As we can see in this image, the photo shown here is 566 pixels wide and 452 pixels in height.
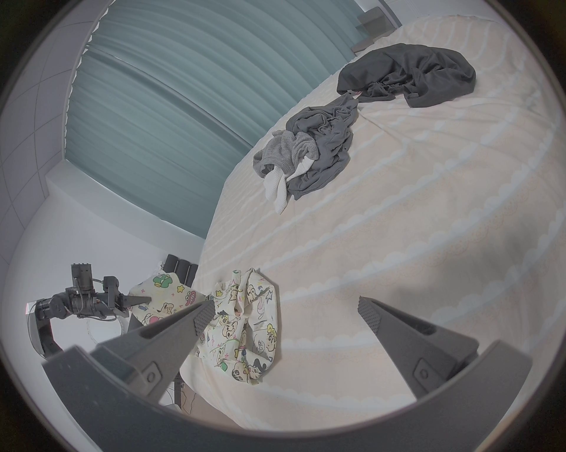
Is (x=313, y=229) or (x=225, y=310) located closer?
(x=313, y=229)

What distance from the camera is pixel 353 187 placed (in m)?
0.247

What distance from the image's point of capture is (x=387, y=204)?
0.187 metres

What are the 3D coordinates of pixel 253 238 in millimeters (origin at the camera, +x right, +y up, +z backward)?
(-81, -34, -425)

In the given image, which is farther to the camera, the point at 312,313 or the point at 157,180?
the point at 157,180

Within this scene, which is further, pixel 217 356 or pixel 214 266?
pixel 214 266

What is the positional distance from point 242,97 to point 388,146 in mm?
1365

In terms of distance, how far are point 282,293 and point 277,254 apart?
0.086 metres

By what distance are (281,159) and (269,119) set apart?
3.914ft

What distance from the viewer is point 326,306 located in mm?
191

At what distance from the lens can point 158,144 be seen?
1.197 meters

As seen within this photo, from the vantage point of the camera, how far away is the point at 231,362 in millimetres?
208

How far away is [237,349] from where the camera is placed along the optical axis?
0.223m

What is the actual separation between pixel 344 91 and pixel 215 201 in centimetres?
181.5

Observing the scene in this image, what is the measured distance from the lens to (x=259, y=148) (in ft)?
3.138

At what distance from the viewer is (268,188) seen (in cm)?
40.8

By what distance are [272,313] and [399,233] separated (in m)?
0.233

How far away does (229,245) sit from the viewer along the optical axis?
0.542m

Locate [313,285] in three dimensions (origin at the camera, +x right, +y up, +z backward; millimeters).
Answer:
(47, -90, -222)

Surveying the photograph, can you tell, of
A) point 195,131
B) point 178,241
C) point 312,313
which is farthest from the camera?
point 178,241

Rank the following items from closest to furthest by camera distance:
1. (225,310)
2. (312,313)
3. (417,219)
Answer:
(417,219)
(312,313)
(225,310)

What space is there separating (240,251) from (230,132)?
129.3cm

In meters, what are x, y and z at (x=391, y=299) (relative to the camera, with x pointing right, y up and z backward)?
(0.120, -0.080, -0.137)
